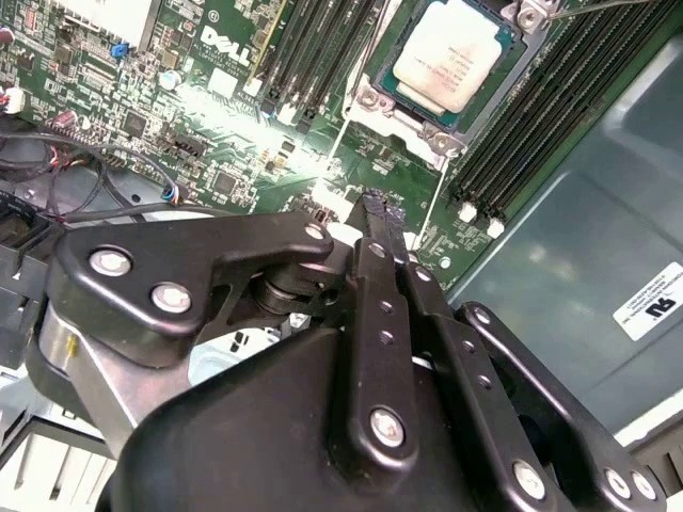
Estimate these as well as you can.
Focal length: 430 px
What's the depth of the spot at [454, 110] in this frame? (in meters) 0.220
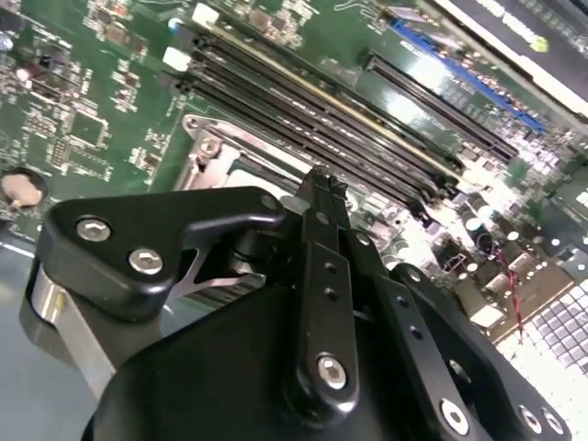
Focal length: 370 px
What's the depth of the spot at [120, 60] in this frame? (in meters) 0.165
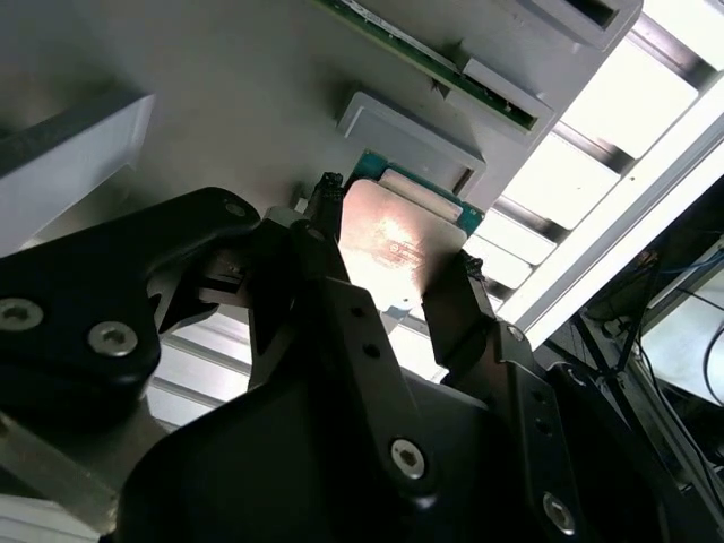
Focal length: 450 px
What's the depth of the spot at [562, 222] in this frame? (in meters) 0.205
